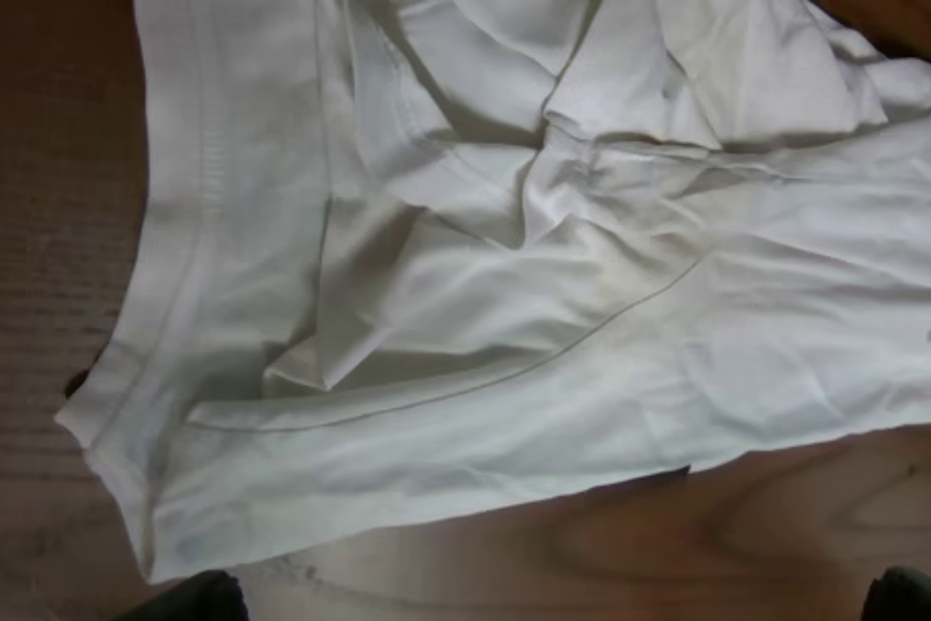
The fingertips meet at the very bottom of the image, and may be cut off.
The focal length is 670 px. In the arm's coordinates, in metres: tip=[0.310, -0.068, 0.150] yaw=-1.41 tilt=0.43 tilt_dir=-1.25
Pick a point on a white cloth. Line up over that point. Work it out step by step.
White cloth: at (577, 244)
Where the gripper would land: (363, 303)
Offset right in the image ≈ 0.080 m
Offset up in the image ≈ 0.015 m
Image right, in the arm's axes = (cos(yaw), sin(yaw)) = (cos(-1.41), sin(-1.41)) = (0.160, -0.987)
Image up, in the arm's axes = (-sin(yaw), cos(yaw)) = (0.987, 0.160)
Move = offset right × image right + offset up × image up = 0.080 × (0.160, -0.987) + 0.015 × (0.987, 0.160) = (0.028, -0.077) m
New position = tip + move = (0.310, -0.068) + (0.028, -0.077) = (0.338, -0.145) m
Length of the move = √(0.028² + (-0.077)²) = 0.082 m
Lined up before the move (within 0.02 m)? 0.082 ≥ 0.02, so no
